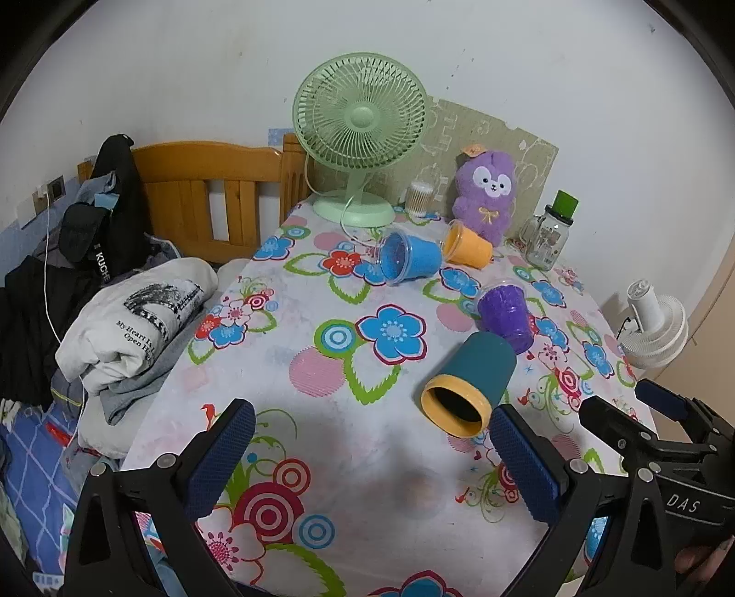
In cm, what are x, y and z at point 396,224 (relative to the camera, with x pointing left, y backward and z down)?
(-5.5, -55.9, -19.7)

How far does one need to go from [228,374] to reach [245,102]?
638 mm

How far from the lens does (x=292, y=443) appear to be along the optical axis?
214 millimetres

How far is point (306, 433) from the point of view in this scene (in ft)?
0.736

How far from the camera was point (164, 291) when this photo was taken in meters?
0.425

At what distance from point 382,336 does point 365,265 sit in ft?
0.474

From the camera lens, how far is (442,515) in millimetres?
185

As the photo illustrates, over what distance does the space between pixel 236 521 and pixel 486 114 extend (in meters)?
0.775

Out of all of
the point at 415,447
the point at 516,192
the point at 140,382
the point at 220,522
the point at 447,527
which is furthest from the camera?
the point at 516,192

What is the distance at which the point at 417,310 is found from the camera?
36.9cm

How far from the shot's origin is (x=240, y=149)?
53.1cm

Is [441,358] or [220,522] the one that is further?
[441,358]

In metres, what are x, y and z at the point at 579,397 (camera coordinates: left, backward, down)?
(-0.288, -0.299, 0.106)

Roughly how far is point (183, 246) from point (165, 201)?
0.543ft

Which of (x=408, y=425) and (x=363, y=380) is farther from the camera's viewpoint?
(x=363, y=380)

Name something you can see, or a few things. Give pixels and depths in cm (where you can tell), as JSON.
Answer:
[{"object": "flowered cloth", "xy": [349, 459], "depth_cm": 21.4}, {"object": "teal cup", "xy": [468, 381], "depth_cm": 22.1}, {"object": "black strap", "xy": [102, 262]}, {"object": "folded white shirt", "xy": [138, 317], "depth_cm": 34.1}]

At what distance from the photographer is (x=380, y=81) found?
1.013ft

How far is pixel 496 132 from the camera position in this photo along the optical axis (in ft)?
1.608
